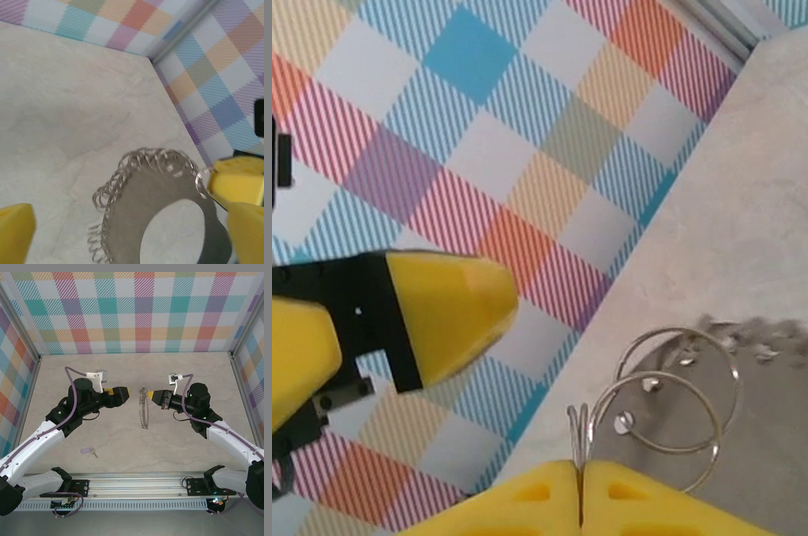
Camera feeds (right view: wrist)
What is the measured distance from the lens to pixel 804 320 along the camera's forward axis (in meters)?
0.441

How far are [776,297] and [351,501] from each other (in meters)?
0.573

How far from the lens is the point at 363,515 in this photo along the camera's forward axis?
0.753 metres

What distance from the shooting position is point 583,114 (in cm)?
77.7

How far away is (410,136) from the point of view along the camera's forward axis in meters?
0.715

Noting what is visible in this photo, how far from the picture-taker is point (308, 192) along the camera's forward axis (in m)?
0.688

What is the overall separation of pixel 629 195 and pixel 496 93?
0.224 metres

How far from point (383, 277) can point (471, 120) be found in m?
0.518

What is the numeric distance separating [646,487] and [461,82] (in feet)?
2.310

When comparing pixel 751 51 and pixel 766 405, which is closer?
pixel 766 405

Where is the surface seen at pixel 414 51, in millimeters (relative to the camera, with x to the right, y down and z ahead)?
(-148, -257, 705)

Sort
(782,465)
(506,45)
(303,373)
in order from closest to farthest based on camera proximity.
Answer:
(303,373) → (782,465) → (506,45)

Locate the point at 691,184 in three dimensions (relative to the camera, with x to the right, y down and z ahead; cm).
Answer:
(18.6, -10.2, 71.2)

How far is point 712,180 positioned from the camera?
0.676 m

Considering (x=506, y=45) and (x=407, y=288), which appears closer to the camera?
(x=407, y=288)

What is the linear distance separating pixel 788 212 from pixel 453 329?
15.70 inches

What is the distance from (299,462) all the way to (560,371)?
1.088ft

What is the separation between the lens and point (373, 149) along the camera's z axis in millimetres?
704

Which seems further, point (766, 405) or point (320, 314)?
point (766, 405)

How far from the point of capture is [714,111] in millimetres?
835

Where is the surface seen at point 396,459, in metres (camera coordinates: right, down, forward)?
(-0.182, 0.243, 0.756)

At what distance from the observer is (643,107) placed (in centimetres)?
80.3

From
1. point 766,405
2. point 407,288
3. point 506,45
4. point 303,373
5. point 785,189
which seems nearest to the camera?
point 303,373
